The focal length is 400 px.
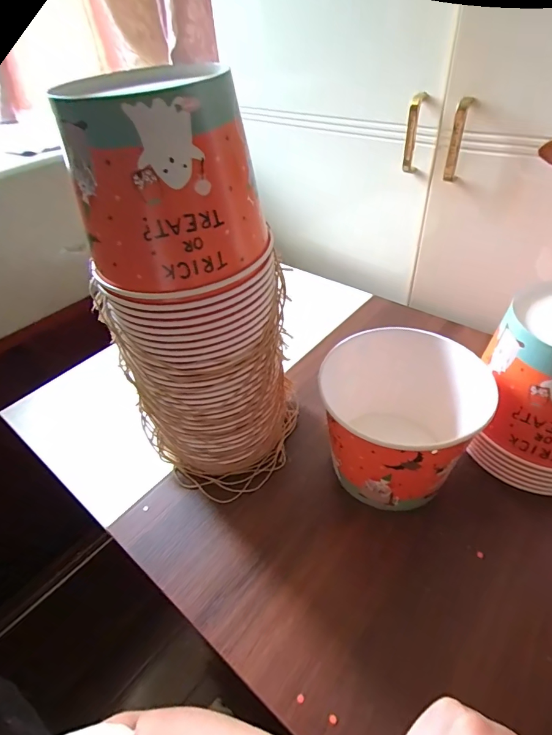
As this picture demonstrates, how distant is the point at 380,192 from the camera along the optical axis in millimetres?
678

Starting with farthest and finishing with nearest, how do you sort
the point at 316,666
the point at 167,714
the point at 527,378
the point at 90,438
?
1. the point at 90,438
2. the point at 527,378
3. the point at 316,666
4. the point at 167,714

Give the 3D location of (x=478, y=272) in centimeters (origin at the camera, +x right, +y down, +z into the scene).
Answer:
(36.6, -17.2, 72.5)

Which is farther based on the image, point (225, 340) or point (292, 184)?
point (292, 184)

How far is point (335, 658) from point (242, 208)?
38.5 centimetres

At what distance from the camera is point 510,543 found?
39.9 centimetres

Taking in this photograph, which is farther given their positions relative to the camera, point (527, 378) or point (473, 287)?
point (473, 287)

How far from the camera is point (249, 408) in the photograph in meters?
0.432

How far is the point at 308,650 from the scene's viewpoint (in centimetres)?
34.5

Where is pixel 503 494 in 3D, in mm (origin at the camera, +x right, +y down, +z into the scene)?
(247, 138, 436)

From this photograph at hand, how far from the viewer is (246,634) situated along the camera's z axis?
35.8 cm

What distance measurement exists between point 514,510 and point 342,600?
0.207 m

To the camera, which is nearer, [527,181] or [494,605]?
[494,605]

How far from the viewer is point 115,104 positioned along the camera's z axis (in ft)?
0.815

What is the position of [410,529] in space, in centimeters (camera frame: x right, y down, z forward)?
(13.6, 16.5, 40.7)

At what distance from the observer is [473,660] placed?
331mm

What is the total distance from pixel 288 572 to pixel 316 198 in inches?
21.39

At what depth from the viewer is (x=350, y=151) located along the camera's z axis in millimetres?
625

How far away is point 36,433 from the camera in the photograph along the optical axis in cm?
69.4

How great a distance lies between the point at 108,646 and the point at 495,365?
3.843 ft

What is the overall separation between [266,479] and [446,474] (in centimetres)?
19.5

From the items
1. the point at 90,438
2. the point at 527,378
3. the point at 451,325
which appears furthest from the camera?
the point at 90,438

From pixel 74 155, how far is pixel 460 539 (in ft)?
1.577
